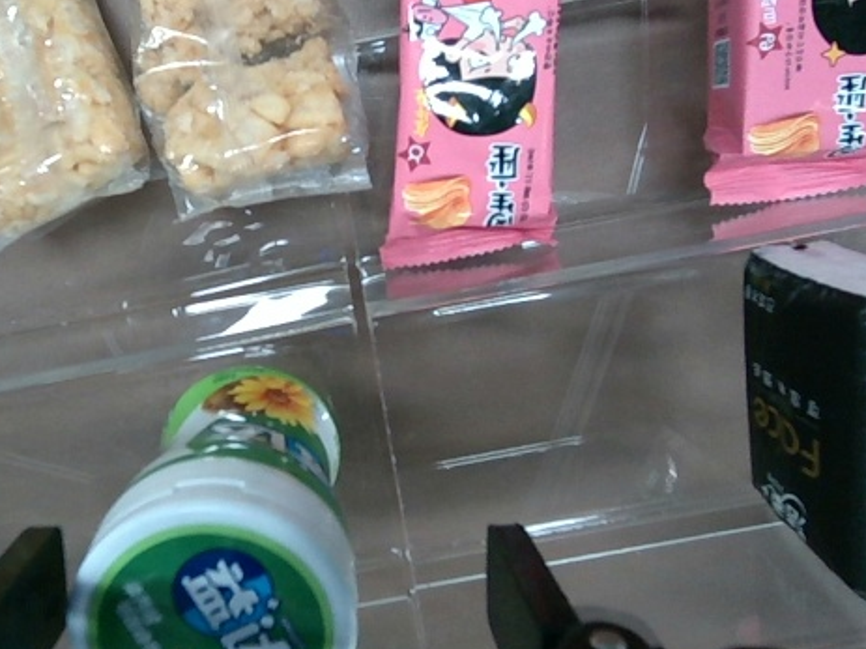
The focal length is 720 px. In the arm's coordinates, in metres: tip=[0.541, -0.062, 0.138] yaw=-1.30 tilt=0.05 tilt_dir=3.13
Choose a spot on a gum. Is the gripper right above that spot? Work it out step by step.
Gum: at (217, 614)
Spot straight below the gripper: (282, 532)
Offset right in the picture ≈ -0.010 m
Offset up in the picture ≈ -0.003 m
Picture right, in the arm's axes = (cos(yaw), sin(yaw)) = (cos(-1.30), sin(-1.30)) = (0.267, -0.964)
Picture up, in the arm's axes = (-sin(yaw), cos(yaw)) = (0.964, 0.267)
Move = offset right × picture right + offset up × picture up = -0.010 × (0.267, -0.964) + (-0.003) × (0.964, 0.267) = (-0.006, 0.009) m
Target = tip + move = (0.541, -0.062) + (-0.006, 0.009) = (0.535, -0.053) m
Distance to move = √((-0.006)² + 0.009²) = 0.011 m
Lined up (within 0.02 m)? 0.011 < 0.02, so yes
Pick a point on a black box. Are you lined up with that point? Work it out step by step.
Black box: at (833, 418)
Spot straight below the gripper: (282, 532)
Offset right in the picture ≈ 0.126 m
Offset up in the picture ≈ 0.018 m
Picture right, in the arm's axes = (cos(yaw), sin(yaw)) = (cos(-1.30), sin(-1.30)) = (0.267, -0.964)
Picture up, in the arm's axes = (-sin(yaw), cos(yaw)) = (0.964, 0.267)
Move = offset right × picture right + offset up × picture up = 0.126 × (0.267, -0.964) + 0.018 × (0.964, 0.267) = (0.051, -0.117) m
Target = tip + move = (0.541, -0.062) + (0.051, -0.117) = (0.592, -0.179) m
Distance to move = √(0.051² + (-0.117)²) = 0.128 m
Lined up (within 0.02 m)? 0.128 ≥ 0.02, so no
